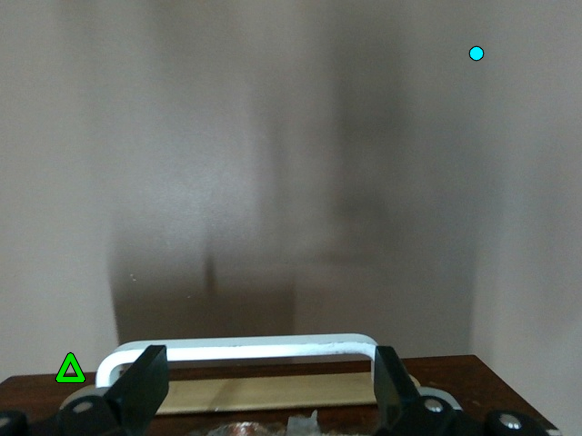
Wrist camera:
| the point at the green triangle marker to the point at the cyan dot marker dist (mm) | 491 |
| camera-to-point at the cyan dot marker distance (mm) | 313 |
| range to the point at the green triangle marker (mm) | 351 |
